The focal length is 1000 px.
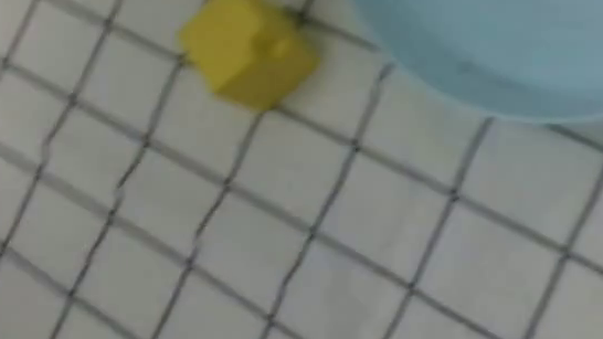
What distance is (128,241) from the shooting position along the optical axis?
0.447m

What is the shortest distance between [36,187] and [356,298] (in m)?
0.176

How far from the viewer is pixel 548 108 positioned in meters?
0.352

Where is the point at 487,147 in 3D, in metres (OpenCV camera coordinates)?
(0.069, -0.008, 0.367)

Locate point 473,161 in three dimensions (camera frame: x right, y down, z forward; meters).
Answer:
(0.064, -0.003, 0.369)

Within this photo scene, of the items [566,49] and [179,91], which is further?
[179,91]

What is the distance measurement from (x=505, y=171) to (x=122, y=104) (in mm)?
187

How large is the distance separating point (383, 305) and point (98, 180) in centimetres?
15.4

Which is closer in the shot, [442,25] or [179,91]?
[442,25]

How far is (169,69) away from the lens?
17.80 inches

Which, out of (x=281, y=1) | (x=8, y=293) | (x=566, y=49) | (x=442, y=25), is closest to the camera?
(x=566, y=49)

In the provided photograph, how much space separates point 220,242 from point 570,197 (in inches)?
5.91

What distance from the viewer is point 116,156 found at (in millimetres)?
459

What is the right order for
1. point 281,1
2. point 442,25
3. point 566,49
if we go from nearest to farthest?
point 566,49 < point 442,25 < point 281,1

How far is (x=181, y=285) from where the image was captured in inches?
16.87

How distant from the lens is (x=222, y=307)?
0.417 meters

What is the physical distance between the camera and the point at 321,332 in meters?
0.390

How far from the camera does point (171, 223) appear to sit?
43.7cm

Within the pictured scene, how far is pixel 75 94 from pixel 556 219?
239 mm

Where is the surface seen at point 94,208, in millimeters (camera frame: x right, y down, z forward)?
(-91, 17, 461)

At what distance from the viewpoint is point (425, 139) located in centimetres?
38.1

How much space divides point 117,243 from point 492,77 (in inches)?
7.26

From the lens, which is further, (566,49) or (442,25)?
(442,25)
